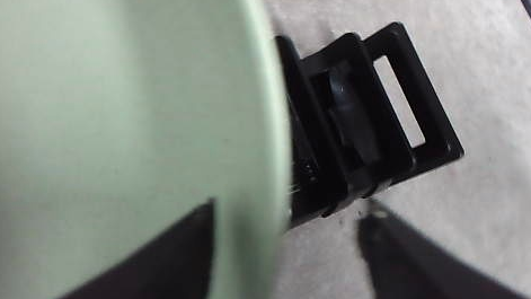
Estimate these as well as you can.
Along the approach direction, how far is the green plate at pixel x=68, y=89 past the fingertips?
2.4 in
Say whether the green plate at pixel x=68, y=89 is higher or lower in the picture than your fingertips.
Higher
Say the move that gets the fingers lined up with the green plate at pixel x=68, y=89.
Left by 3.0 in, up by 0.7 in
